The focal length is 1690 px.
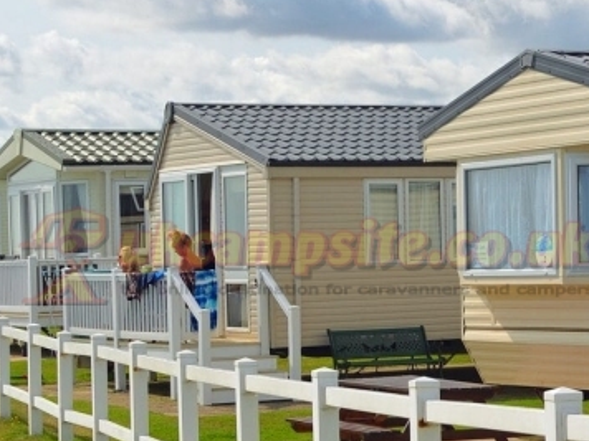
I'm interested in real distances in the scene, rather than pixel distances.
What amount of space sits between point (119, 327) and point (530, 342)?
671 cm

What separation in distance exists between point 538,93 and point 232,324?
7.45 meters

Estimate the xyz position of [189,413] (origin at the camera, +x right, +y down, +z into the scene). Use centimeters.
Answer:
(-68, 125, 1091)

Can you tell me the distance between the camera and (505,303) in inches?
663

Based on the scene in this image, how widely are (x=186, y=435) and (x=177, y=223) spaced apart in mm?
13109

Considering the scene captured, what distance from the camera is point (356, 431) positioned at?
12810 mm

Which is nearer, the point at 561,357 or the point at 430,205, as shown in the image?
the point at 561,357

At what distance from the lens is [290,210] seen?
860 inches

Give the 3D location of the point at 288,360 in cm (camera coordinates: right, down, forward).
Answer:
(-7, 177, 2134)

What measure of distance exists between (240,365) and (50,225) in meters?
20.5

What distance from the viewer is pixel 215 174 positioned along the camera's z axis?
74.6ft

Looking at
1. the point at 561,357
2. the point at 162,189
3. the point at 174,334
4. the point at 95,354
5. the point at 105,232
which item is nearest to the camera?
the point at 95,354

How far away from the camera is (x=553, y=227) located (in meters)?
15.8

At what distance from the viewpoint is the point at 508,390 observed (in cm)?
2050

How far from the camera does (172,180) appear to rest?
78.5ft

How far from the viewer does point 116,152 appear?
29.7m

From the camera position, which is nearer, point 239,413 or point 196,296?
point 239,413

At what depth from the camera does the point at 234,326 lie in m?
22.2

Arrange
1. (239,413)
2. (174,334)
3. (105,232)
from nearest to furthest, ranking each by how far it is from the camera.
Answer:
(239,413) < (174,334) < (105,232)

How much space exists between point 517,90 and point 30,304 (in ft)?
34.0

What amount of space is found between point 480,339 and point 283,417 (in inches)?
93.6

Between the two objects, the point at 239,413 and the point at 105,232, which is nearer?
the point at 239,413

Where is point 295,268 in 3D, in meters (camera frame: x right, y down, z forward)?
(0.01, 0.62, 21.93)
